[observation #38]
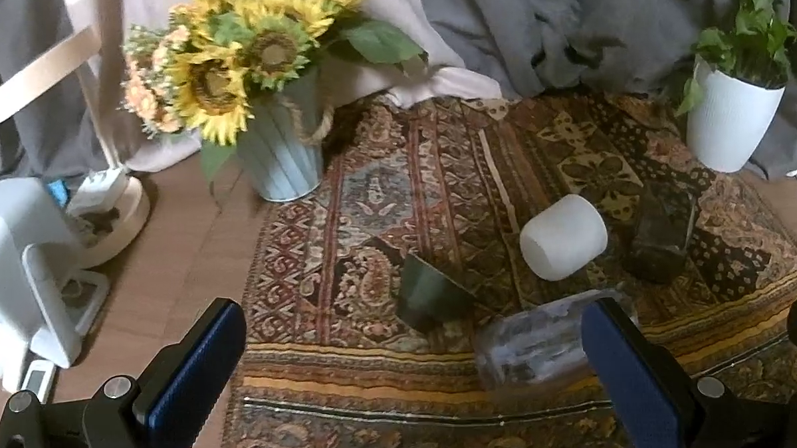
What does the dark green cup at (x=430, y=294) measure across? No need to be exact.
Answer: 6 cm.
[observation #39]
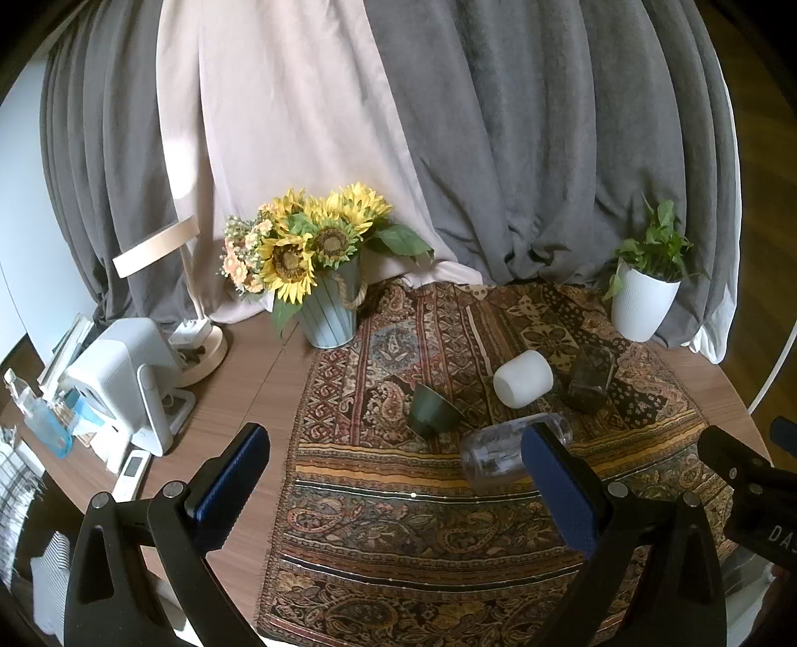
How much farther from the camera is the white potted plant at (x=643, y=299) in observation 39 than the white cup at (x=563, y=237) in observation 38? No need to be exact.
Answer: 7 cm.
